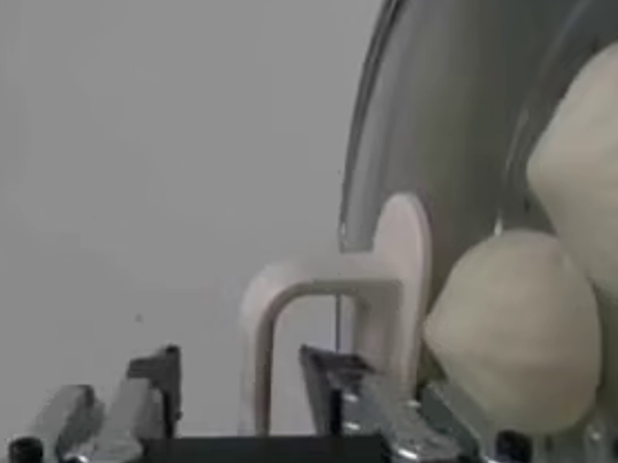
Q: How far back from the lens is the spot at <601, 294> in cm? Leave out the unit.
A: 27.1
Q: How far back from the lens is the spot at <193, 240> in cm? Leave out the unit.
A: 53.4
Q: How far back from the lens is the spot at <164, 164> in cm? Leave out the unit.
A: 51.7
Q: How far back from the lens is the spot at <23, 162> in cm? Leave out the unit.
A: 49.6
Q: How far back from the lens is the spot at <258, 267> in cm? Leave out the unit.
A: 54.8
Q: How far back from the lens is the spot at <30, 242> in cm? Leave out the unit.
A: 50.9
